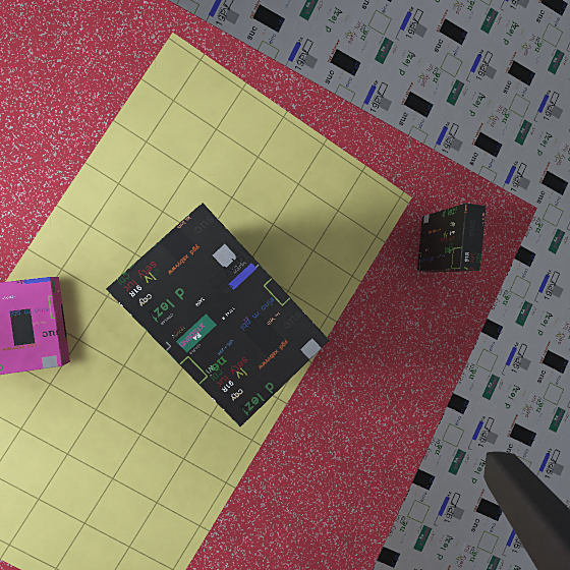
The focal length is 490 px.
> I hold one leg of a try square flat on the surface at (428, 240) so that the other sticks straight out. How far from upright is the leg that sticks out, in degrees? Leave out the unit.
90
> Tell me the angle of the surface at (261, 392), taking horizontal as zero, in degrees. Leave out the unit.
0
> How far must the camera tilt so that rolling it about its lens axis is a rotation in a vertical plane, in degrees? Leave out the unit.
81
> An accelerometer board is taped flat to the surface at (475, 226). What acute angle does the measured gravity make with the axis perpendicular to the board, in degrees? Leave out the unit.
0
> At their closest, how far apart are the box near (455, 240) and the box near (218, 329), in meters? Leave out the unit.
0.179
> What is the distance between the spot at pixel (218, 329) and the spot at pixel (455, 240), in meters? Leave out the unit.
0.300
